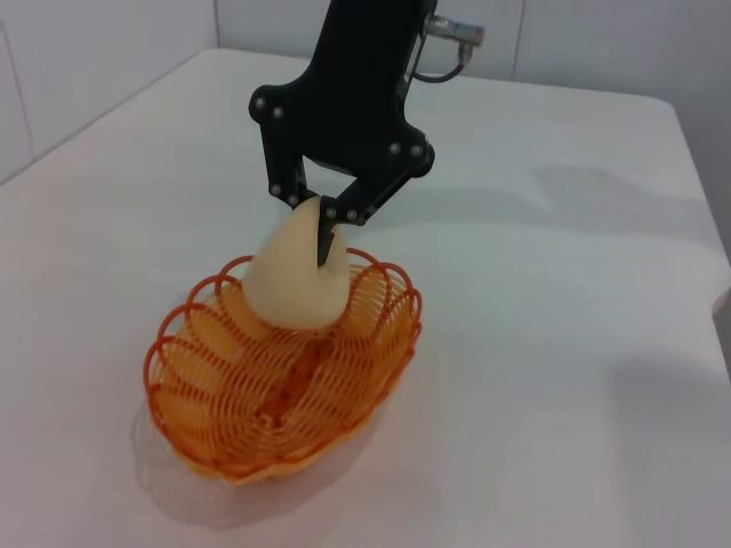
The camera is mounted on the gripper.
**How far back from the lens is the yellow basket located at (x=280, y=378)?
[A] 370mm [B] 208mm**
A

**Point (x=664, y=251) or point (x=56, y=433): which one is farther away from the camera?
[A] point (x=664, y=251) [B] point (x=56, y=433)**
A

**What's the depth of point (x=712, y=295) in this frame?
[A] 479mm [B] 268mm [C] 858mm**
A

